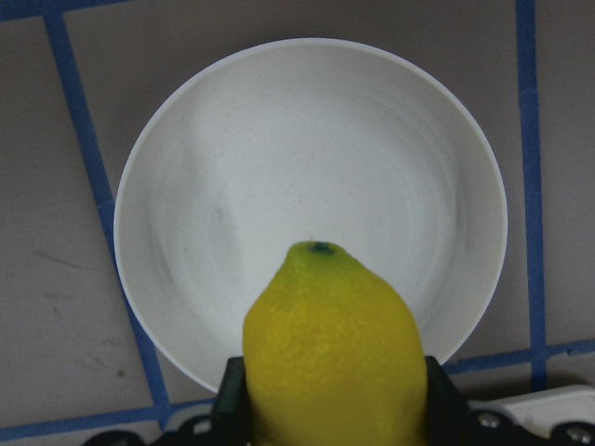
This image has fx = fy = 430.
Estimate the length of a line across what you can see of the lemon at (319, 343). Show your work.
True size ≈ 5.7 cm
Edges: (244, 343), (420, 343)
Size in pixels = 420 − 244 = 176 px
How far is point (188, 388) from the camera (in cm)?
26.7
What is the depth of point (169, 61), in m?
0.218
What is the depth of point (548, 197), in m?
0.244
